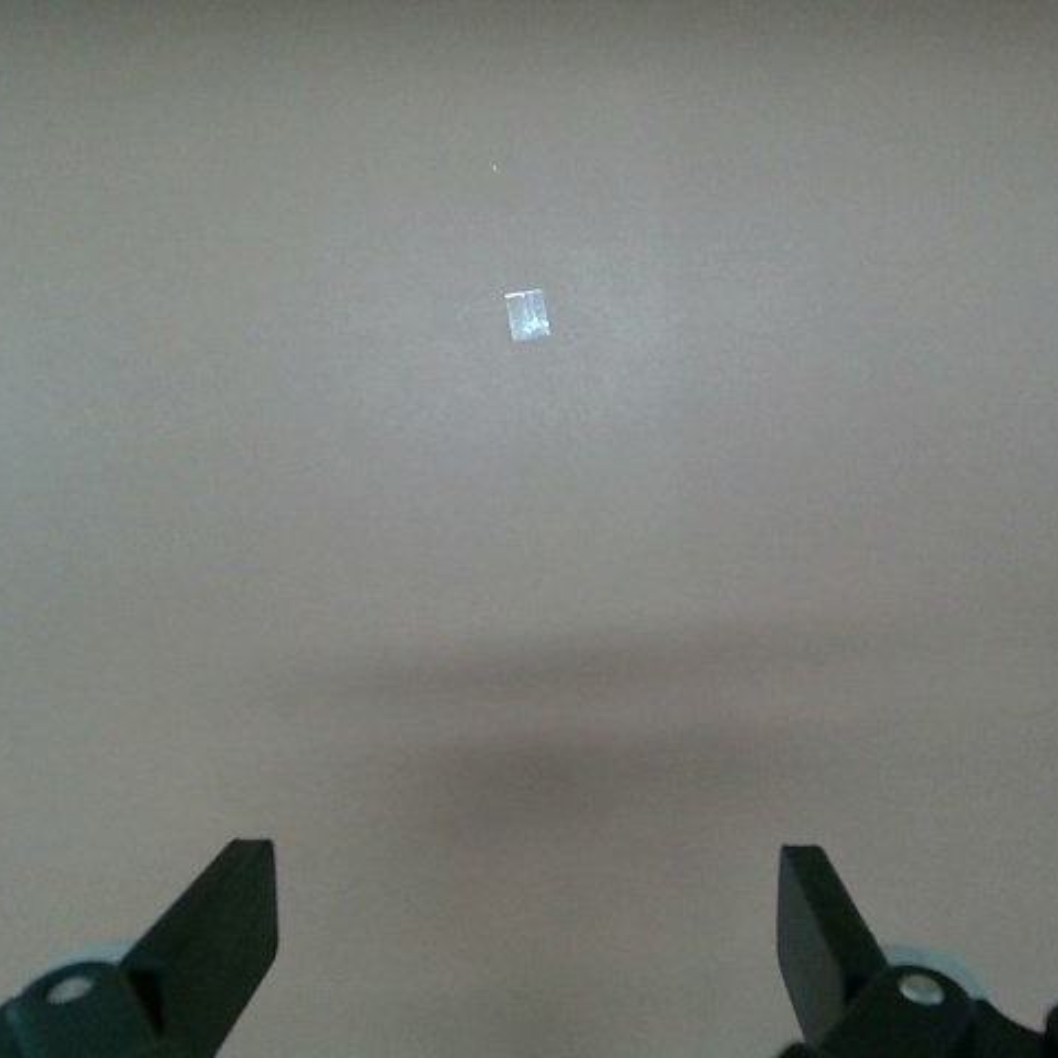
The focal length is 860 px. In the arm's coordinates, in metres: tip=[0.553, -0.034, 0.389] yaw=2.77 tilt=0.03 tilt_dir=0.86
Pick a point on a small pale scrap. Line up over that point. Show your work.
Small pale scrap: pixel (525, 307)
Going straight down, the gripper lands at: (574, 564)
Error right in the picture ~ -0.028 m
Error up in the picture ~ 0.166 m
Picture right, in the arm's axes = (cos(yaw), sin(yaw)) = (cos(2.77), sin(2.77)) = (-0.932, 0.363)
Picture up, in the arm's axes = (-sin(yaw), cos(yaw)) = (-0.363, -0.932)
Move = error right * picture right + error up * picture up = -0.028 * (-0.932, 0.363) + 0.166 * (-0.363, -0.932) = (-0.034, -0.165) m
New position = tip + move = (0.553, -0.034) + (-0.034, -0.165) = (0.519, -0.199) m
Distance to move = sqrt((-0.034)**2 + (-0.165)**2) = 0.168 m
Lined up before the move (within 0.02 m)? 0.168 >= 0.02, so no
